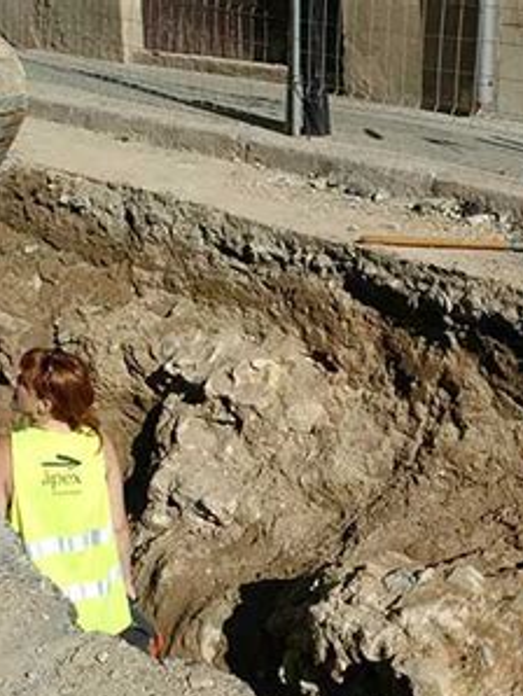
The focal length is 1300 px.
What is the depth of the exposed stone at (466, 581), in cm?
496.9
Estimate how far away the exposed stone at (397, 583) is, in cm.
503.1
